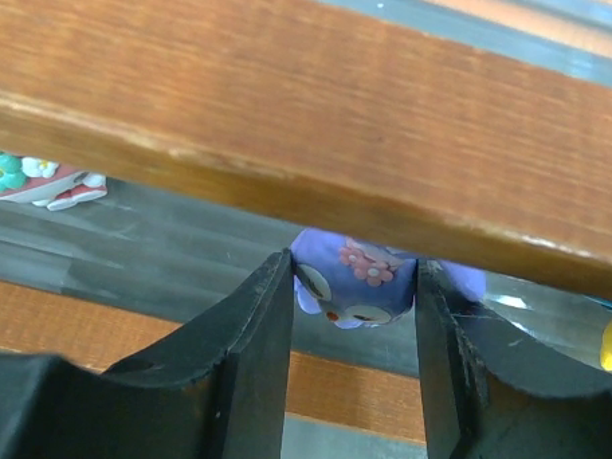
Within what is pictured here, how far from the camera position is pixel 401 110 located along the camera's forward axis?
45 mm

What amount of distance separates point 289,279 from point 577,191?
0.313 feet

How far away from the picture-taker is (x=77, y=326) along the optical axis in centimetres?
17.2

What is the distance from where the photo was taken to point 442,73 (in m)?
0.047

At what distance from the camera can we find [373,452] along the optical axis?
0.192 m

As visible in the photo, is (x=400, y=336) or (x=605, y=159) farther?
(x=400, y=336)

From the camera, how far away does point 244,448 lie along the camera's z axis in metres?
0.087

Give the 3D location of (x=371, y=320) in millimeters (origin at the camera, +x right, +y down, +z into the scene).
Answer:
(17, 24, 139)

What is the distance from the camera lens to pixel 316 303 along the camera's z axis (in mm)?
146

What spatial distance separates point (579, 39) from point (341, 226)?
0.721 ft

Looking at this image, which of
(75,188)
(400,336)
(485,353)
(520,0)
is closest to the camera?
(485,353)

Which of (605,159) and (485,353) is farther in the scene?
(485,353)

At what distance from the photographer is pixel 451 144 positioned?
1.76 inches

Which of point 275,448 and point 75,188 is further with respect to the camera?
point 75,188

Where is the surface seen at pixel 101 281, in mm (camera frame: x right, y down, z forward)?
(-69, 17, 184)

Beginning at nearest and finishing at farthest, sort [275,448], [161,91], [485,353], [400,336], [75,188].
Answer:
1. [161,91]
2. [485,353]
3. [275,448]
4. [75,188]
5. [400,336]

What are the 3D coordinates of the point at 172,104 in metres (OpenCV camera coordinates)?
(-0.011, -0.010, 0.043)

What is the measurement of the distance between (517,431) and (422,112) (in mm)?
34

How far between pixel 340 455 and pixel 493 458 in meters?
0.139

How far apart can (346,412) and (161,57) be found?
15.0 centimetres

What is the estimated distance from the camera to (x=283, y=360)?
126mm

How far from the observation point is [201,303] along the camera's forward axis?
18.7 centimetres

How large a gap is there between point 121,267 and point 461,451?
5.44 inches
